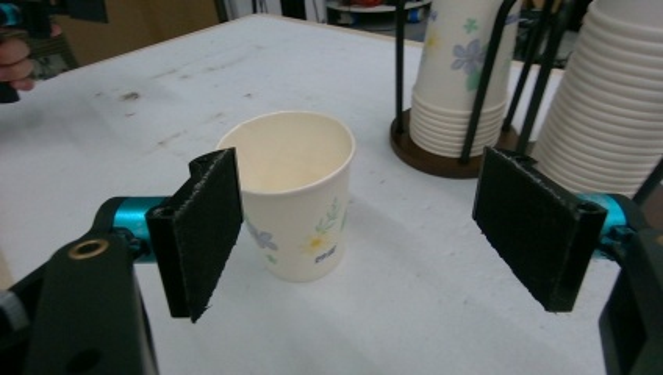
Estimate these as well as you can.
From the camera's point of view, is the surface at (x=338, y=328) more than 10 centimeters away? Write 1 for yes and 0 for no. 1
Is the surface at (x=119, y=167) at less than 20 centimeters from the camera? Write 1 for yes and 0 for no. 0
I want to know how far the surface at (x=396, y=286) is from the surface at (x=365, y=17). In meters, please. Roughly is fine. distance from the surface at (x=396, y=286) to the surface at (x=365, y=17) is roughly 3.25 meters
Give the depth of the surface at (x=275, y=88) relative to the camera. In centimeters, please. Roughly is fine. The estimated depth of the surface at (x=275, y=88) from the camera is 42 centimeters.
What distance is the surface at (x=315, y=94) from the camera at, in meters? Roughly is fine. Looking through the camera, the surface at (x=315, y=94) is about 0.39 meters away.
